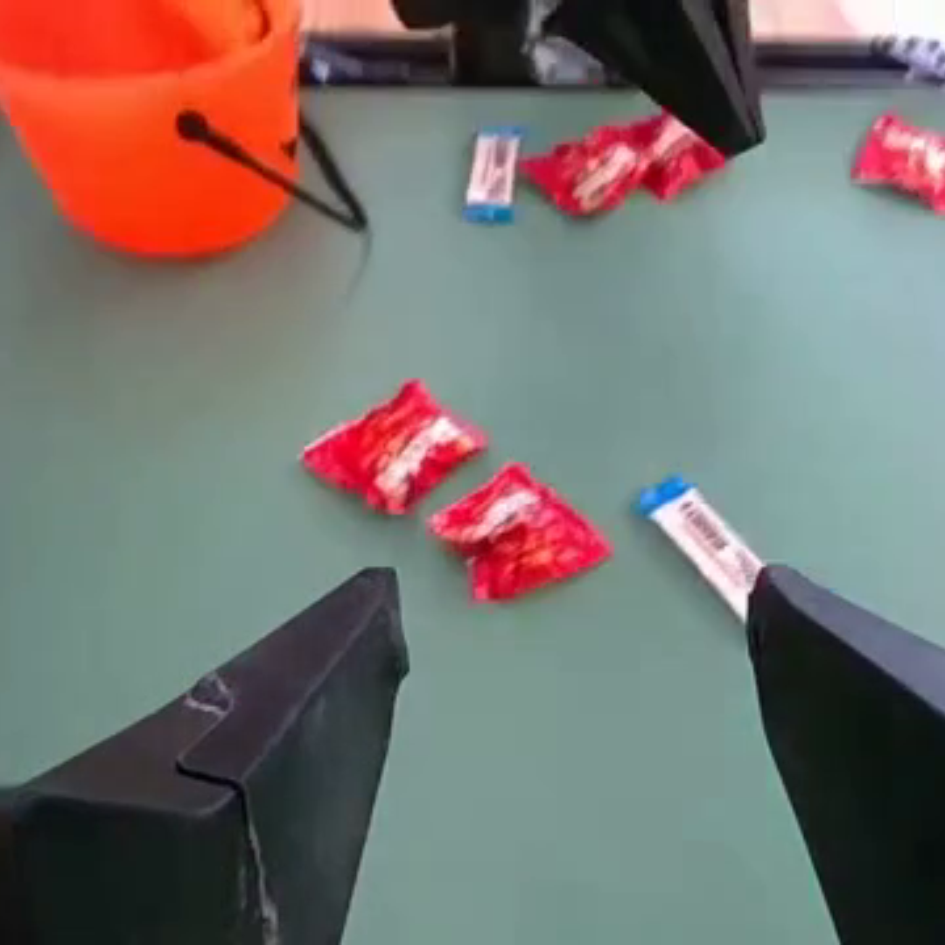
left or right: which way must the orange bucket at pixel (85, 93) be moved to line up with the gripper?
Right.
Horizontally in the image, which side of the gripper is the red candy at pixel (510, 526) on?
Left.
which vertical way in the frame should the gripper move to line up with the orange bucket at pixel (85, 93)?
Up.
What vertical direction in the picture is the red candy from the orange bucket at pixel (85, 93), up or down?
Down.
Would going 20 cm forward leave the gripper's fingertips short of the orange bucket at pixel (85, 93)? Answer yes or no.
Yes.
